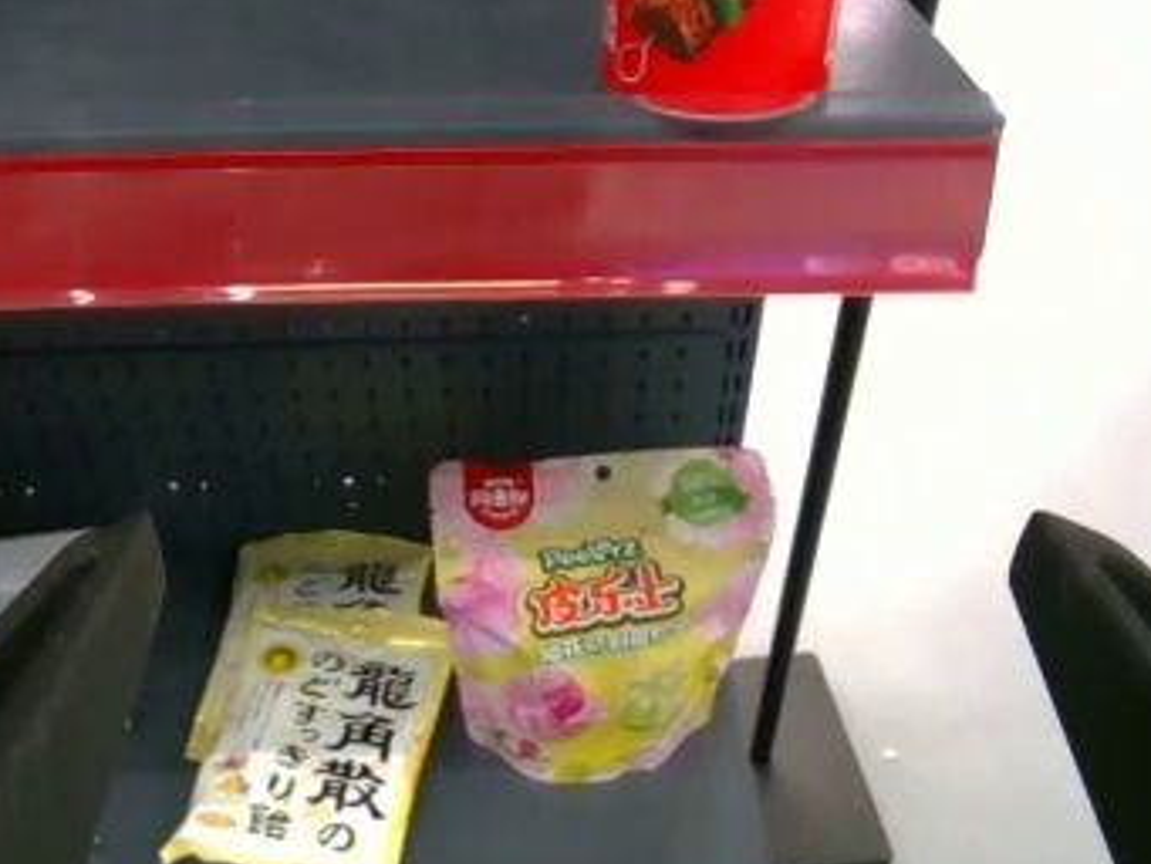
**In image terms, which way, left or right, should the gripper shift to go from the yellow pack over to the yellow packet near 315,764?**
left

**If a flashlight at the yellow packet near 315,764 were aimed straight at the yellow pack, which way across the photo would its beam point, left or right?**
right

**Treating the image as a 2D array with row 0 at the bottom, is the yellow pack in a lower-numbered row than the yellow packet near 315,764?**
no

